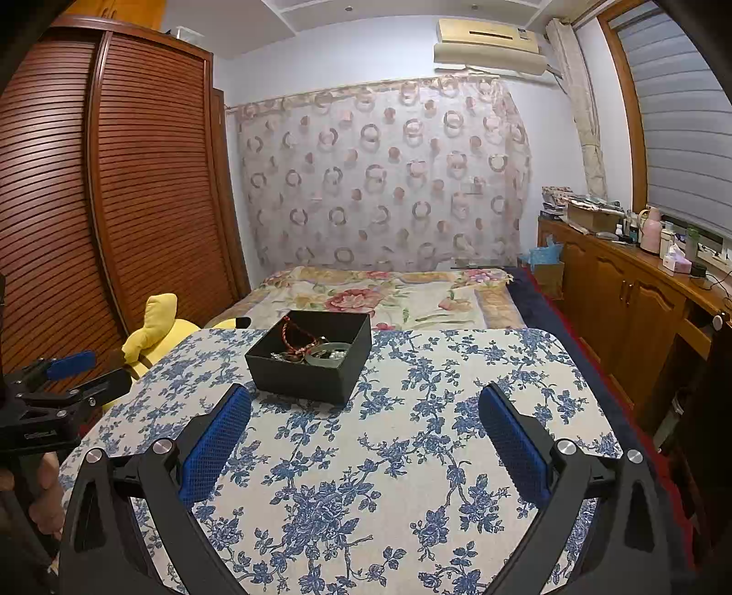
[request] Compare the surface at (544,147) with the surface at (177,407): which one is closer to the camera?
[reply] the surface at (177,407)
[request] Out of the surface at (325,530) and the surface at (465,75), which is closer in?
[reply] the surface at (325,530)
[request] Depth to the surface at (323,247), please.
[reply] roughly 224 centimetres
